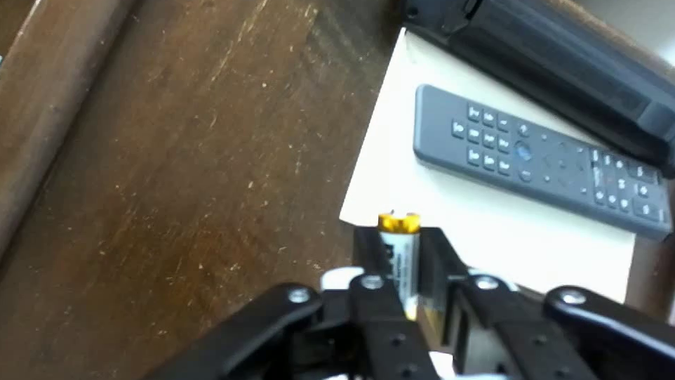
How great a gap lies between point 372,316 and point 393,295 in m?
0.016

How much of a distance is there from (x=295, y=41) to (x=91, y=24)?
105 millimetres

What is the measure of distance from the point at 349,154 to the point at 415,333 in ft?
0.652

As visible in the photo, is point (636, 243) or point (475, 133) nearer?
point (475, 133)

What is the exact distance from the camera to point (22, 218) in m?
0.234

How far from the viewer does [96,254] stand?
0.245m

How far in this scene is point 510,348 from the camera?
9.7 cm

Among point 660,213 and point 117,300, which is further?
point 660,213

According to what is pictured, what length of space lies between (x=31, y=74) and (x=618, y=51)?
0.307 meters

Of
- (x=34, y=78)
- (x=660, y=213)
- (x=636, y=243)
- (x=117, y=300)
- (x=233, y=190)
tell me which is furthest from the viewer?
(x=636, y=243)

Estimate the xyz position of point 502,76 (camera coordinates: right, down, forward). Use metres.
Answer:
(0.095, -0.066, 0.309)

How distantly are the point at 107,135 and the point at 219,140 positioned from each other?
56 mm

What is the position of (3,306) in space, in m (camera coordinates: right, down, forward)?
(-0.156, 0.054, 0.229)

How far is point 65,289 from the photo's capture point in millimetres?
239

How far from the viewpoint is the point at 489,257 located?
313 millimetres

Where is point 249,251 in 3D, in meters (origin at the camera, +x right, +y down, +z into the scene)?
(-0.047, 0.033, 0.270)

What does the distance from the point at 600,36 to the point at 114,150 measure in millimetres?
272

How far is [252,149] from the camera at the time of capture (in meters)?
0.275

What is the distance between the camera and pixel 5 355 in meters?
0.228

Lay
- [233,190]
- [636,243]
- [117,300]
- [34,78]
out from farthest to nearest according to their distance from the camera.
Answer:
1. [636,243]
2. [233,190]
3. [117,300]
4. [34,78]

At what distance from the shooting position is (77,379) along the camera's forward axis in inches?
9.35

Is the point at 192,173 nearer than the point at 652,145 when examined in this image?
Yes

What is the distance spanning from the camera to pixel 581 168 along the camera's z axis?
306mm
